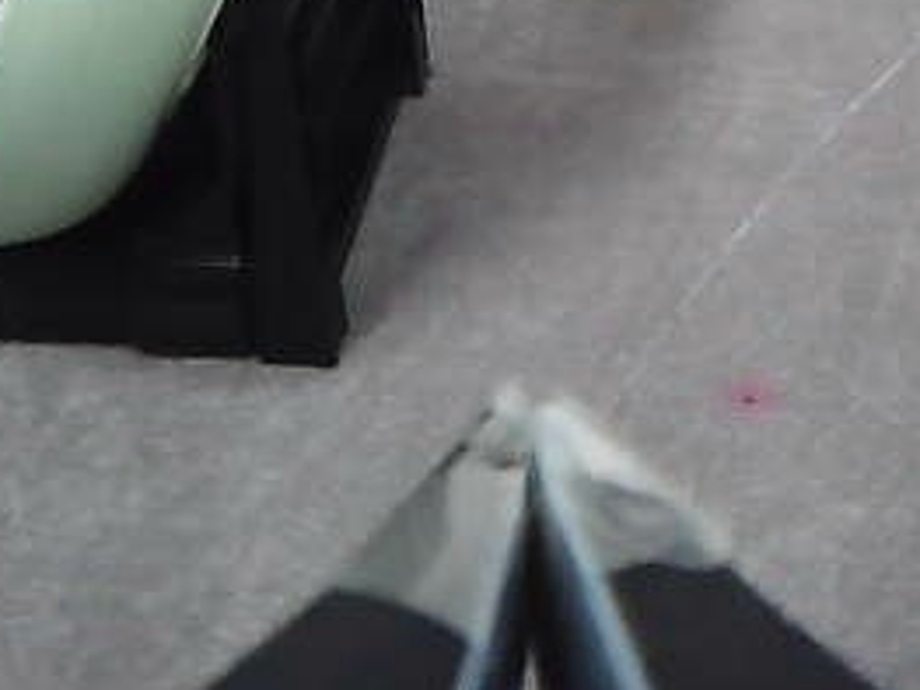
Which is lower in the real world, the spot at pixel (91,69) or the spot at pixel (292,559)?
spot at pixel (292,559)
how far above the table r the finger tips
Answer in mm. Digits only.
119
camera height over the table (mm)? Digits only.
216
